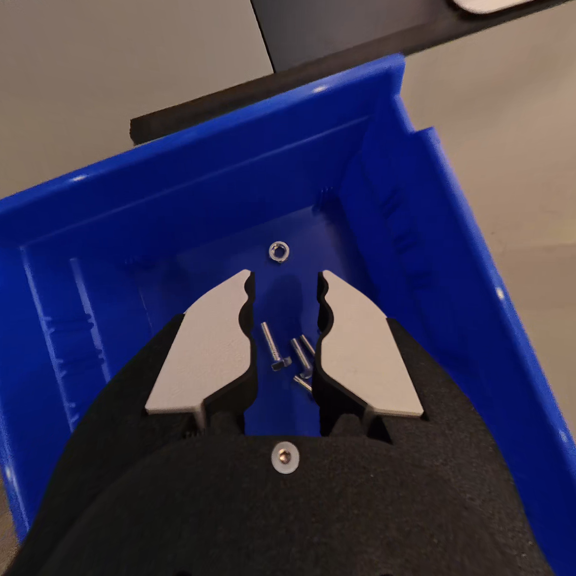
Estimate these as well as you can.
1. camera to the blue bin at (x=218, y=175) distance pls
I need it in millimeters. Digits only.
131
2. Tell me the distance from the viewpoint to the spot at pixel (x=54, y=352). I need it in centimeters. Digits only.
12.5
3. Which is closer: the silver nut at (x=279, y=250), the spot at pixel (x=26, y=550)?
spot at pixel (x=26, y=550)
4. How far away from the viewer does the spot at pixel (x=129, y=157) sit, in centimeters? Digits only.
10.4
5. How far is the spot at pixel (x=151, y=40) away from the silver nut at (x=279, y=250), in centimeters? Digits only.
22.8
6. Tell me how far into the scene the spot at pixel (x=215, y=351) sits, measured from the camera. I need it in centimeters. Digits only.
7.8
